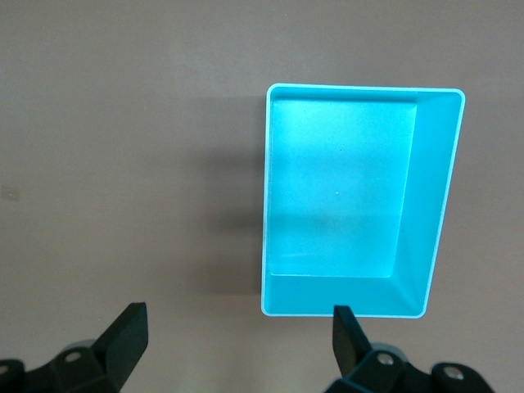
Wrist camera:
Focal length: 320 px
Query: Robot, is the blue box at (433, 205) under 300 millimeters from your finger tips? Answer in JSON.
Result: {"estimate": false}
